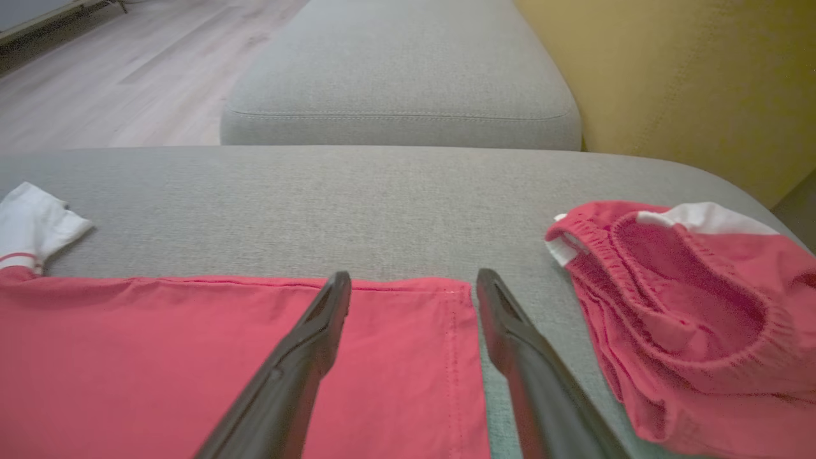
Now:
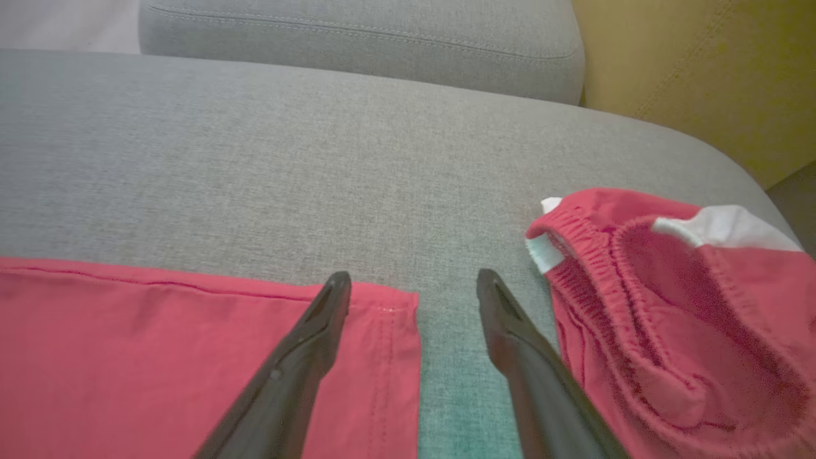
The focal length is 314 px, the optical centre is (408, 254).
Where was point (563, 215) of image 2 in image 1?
[569, 219]
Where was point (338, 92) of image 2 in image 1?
[388, 158]
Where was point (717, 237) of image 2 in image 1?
[693, 222]
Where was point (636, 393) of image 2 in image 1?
[648, 341]
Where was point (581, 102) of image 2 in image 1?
[582, 149]
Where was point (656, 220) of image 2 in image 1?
[639, 213]
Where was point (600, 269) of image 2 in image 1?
[603, 251]
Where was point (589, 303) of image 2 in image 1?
[601, 281]
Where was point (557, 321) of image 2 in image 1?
[580, 300]
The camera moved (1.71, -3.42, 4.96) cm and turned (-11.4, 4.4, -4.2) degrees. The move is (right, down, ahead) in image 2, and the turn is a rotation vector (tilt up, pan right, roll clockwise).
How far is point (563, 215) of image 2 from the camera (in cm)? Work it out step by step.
In image 1: (569, 219)
Lens distortion: small
Without the rotation = (569, 219) rotated by (11.4, -4.4, 4.2) degrees = (549, 167)
Parallax in y = 167 − 215 = -48 px
Pixels from centre = 167 − 254 = -87 px
Depth = (focal length × move down − pixels from centre × move ahead) ÷ parallax = (314 × (-3.42) − (-87) × 4.96) ÷ (-48) = (-1073.88 − (-431.52)) ÷ (-48) = -642.36 ÷ (-48) = 13.4 cm
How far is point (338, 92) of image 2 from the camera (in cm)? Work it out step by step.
In image 1: (388, 158)
Lens distortion: small
Without the rotation = (388, 158) rotated by (11.4, -4.4, 4.2) degrees = (371, 81)
Parallax in x = 371 − 338 = 33 px
Pixels from centre = 371 − 408 = -37 px
Depth = (focal length × move right − pixels from centre × move ahead) ÷ parallax = (314 × 1.71 − (-37) × 4.96) ÷ 33 = (536.94 − (-183.52)) ÷ 33 = 720.46 ÷ 33 = 21.8 cm
